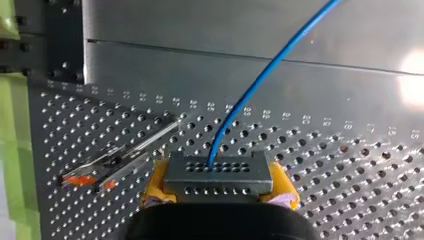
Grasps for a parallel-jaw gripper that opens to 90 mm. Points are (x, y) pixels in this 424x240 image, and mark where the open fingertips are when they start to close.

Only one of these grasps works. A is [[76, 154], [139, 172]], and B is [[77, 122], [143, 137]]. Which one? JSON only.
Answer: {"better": "A", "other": "misses"}

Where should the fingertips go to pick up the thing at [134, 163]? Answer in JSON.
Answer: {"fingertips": [[94, 131], [121, 198]]}

